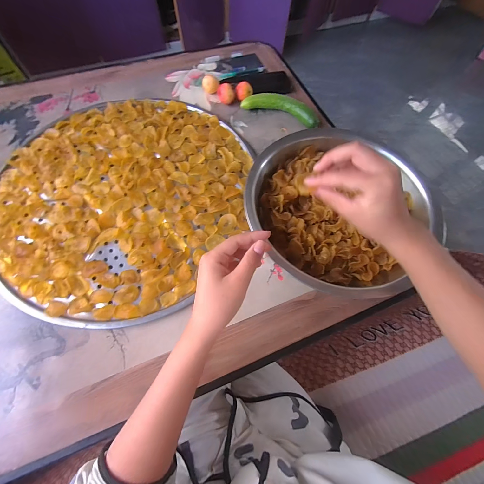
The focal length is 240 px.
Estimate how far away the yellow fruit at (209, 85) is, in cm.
59.0
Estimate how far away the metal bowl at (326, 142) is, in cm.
41.4
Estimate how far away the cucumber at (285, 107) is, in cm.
56.2
